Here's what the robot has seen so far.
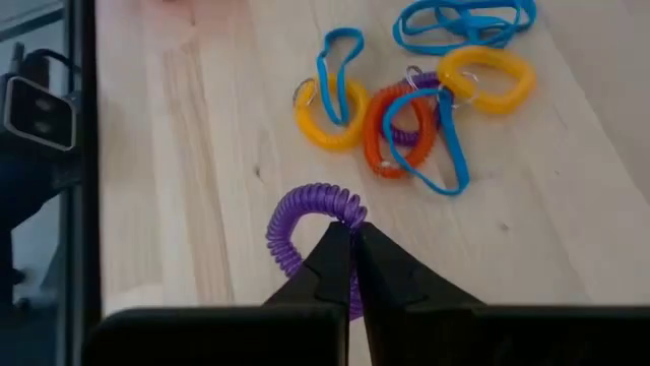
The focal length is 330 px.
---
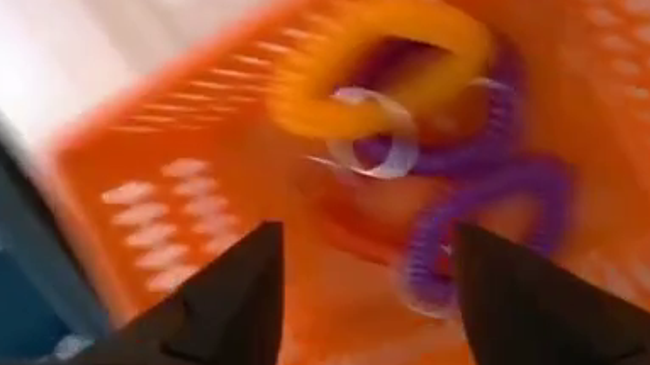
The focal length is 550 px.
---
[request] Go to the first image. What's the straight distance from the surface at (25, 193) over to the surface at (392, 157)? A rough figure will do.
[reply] 0.28 m
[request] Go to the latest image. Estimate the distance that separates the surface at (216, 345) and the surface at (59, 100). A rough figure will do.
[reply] 0.19 m
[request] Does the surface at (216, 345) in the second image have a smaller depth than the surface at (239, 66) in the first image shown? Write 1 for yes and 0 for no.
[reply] 1
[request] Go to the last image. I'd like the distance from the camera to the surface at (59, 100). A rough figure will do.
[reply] 0.22 m
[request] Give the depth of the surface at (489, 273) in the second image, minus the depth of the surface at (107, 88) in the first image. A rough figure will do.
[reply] -0.19 m
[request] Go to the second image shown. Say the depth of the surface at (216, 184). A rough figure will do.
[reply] 0.19 m
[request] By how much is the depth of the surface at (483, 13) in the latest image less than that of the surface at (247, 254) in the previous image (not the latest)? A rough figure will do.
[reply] 0.05 m
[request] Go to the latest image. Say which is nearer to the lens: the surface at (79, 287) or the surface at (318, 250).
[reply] the surface at (318, 250)
